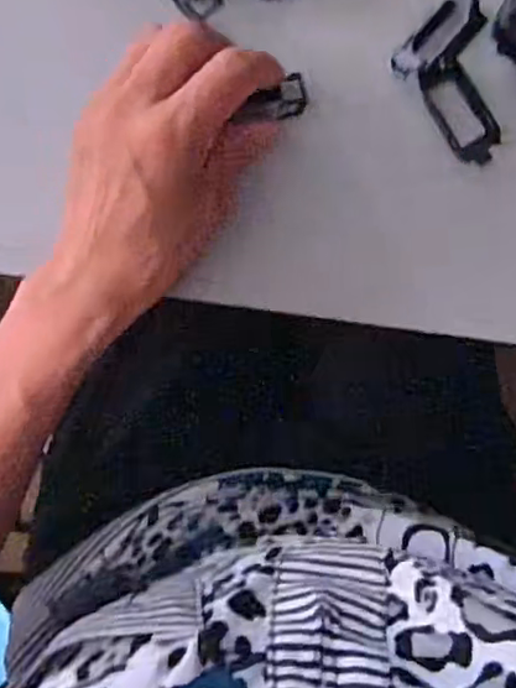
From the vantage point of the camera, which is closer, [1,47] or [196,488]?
[1,47]

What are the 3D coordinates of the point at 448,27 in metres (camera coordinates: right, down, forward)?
(0.089, -0.147, 0.304)

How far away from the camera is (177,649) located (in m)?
0.25

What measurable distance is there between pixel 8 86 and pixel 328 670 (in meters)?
0.28

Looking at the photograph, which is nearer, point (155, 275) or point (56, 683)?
point (56, 683)

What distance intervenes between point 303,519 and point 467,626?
159mm

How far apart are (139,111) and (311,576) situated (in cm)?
19.1

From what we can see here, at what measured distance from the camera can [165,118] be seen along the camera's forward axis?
0.25m

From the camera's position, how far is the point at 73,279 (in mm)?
290

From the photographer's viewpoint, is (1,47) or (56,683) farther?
(1,47)

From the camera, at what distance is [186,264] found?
0.30m

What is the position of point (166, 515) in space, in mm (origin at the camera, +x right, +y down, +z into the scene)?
(-54, 100, 434)

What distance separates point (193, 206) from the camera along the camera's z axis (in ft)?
0.92

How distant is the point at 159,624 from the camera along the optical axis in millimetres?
259

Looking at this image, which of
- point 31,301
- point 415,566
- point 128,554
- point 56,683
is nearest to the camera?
point 56,683

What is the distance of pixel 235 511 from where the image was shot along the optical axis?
412mm

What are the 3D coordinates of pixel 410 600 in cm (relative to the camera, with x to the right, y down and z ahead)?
(5.7, 9.3, 26.8)

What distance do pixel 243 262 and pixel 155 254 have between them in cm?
6.2

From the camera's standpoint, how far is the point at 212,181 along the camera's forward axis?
28.5cm

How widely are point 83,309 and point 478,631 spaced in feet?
0.62

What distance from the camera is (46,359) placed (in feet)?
0.98

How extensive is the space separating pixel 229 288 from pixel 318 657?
0.526 ft

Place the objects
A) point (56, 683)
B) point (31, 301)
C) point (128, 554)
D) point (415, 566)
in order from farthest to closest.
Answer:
point (128, 554) → point (31, 301) → point (415, 566) → point (56, 683)
